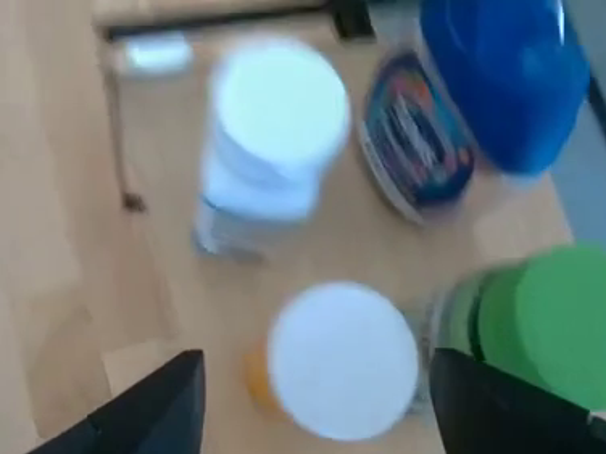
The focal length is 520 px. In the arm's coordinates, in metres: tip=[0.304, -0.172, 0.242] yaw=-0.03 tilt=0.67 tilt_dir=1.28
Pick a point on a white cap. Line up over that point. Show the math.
White cap: pixel (340, 340)
Spot straight below the gripper: (278, 390)
Offset right in the image: about 0.018 m
Offset up in the image: about 0.015 m
Image right, in the arm's axes = (cos(yaw), sin(yaw)) = (cos(-0.03), sin(-0.03)) = (1.000, -0.030)
Image up, in the arm's axes = (-sin(yaw), cos(yaw)) = (0.030, 1.000)
Move = offset right * image right + offset up * image up = 0.018 * (1.000, -0.030) + 0.015 * (0.030, 1.000) = (0.018, 0.014) m
Goal = tip + move = (0.304, -0.172) + (0.018, 0.014) = (0.322, -0.158) m
Length of the move = sqrt(0.018^2 + 0.014^2) = 0.023 m
Lined up to begin with (within 0.02 m)? 0.023 >= 0.02, so no
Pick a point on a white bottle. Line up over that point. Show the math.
White bottle: pixel (279, 103)
Spot straight below the gripper: (278, 390)
Offset right in the image: about -0.004 m
Offset up in the image: about 0.074 m
Image right, in the arm's axes = (cos(yaw), sin(yaw)) = (cos(-0.03), sin(-0.03)) = (1.000, -0.030)
Image up, in the arm's axes = (-sin(yaw), cos(yaw)) = (0.030, 1.000)
Move = offset right * image right + offset up * image up = -0.004 * (1.000, -0.030) + 0.074 * (0.030, 1.000) = (-0.002, 0.074) m
Goal = tip + move = (0.304, -0.172) + (-0.002, 0.074) = (0.302, -0.098) m
Length of the move = sqrt((-0.002)^2 + 0.074^2) = 0.074 m
Lined up to begin with (within 0.02 m)? 0.074 >= 0.02, so no
